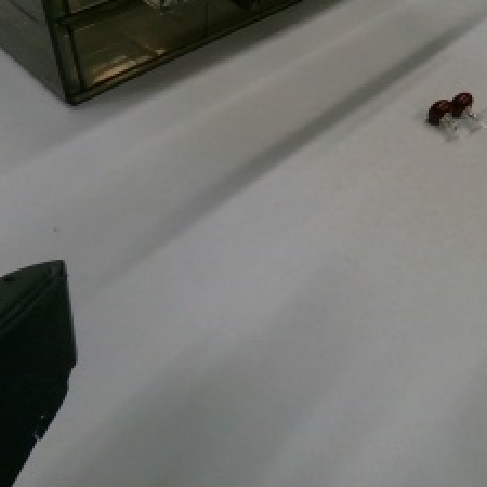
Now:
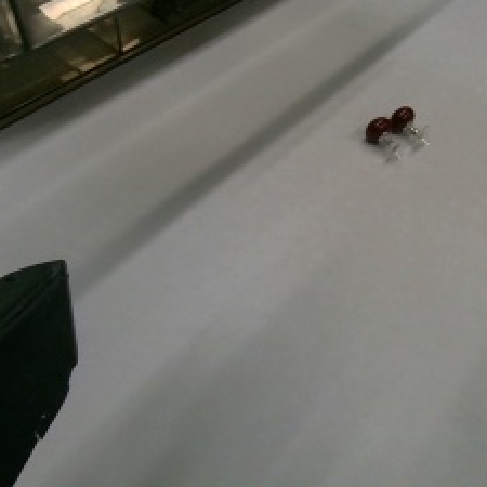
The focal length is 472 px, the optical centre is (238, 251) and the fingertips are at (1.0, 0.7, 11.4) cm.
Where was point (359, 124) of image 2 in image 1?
[423, 105]
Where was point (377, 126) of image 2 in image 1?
[439, 108]
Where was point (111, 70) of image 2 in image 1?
[198, 48]
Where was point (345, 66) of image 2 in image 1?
[407, 57]
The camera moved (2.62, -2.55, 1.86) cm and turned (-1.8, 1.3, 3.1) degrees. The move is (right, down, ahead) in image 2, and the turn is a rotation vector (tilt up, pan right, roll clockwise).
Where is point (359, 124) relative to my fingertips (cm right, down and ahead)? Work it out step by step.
Same point in image 1: (423, 105)
Lens distortion: small
Without the rotation = (423, 105) rotated by (1.8, -1.3, -3.1) degrees = (404, 80)
Shift in x = 404 - 359 = 45 px
Pixels from centre = 404 - 238 = 166 px
Depth = (focal length * move right - pixels from centre * move ahead) / shift = (472 * 2.62 - 166 * 1.86) / 45 = (1236.64 - 308.76) / 45 = 927.88 / 45 = 20.6 cm
Right of the camera = (x - centre x) * depth / focal length = (359 - 238) * 20.6 / 472 = 5.3 cm
Down from the camera = (y - centre y) * depth / focal length = (124 - 251) * 20.6 / 472 = -5.5 cm
Offset = (right, down, depth) - fingertips = (5.3, -5.5, 20.6) - (1.0, 0.7, 11.4) = (4.3, -6.2, 9.2) cm
Is that point where the fingertips would close? no
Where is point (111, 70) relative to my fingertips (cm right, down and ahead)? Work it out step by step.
Same point in image 1: (198, 48)
Lens distortion: small
Without the rotation = (198, 48) rotated by (1.8, -1.3, -3.1) degrees = (175, 32)
Shift in x = 175 - 111 = 64 px
Pixels from centre = 175 - 238 = -63 px
Depth = (focal length * move right - pixels from centre * move ahead) / shift = (472 * 2.62 - (-63) * 1.86) / 64 = (1236.64 - (-117.18)) / 64 = 1353.82 / 64 = 21.2 cm
Right of the camera = (x - centre x) * depth / focal length = (111 - 238) * 21.2 / 472 = -5.7 cm
Down from the camera = (y - centre y) * depth / focal length = (70 - 251) * 21.2 / 472 = -8.1 cm
Offset = (right, down, depth) - fingertips = (-5.7, -8.1, 21.2) - (1.0, 0.7, 11.4) = (-6.7, -8.8, 9.8) cm
Is that point where the fingertips would close? no
